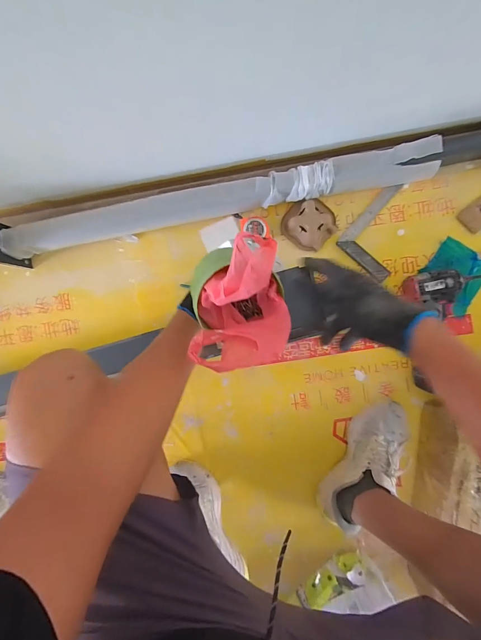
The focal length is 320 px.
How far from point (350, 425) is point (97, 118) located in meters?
1.124

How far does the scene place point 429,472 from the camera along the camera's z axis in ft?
2.165

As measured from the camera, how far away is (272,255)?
37.7 cm

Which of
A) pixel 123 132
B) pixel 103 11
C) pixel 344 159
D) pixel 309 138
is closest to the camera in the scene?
pixel 344 159

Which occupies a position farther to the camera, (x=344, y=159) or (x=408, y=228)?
(x=408, y=228)

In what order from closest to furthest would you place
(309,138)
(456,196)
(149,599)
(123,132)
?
1. (149,599)
2. (456,196)
3. (123,132)
4. (309,138)

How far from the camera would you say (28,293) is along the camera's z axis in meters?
0.727

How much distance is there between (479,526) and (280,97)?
1.281 m

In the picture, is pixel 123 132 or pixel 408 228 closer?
pixel 408 228

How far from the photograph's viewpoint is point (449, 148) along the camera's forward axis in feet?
2.181

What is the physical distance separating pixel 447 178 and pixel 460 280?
8.97 inches

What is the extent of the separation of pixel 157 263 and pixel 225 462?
48.5 centimetres

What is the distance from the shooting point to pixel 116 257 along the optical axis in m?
0.706

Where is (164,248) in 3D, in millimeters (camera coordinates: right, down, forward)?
(-169, -161, 708)

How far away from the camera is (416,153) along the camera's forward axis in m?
0.613

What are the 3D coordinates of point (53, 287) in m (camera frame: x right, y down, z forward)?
(-0.427, -0.073, 0.723)

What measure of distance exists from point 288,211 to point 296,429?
0.493 metres

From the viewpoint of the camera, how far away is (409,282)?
25.96 inches

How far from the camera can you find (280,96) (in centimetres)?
106.7

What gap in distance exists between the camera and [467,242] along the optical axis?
2.249 ft

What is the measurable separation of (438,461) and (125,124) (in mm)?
1241

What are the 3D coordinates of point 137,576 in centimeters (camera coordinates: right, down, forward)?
(-11.3, 28.3, 34.9)
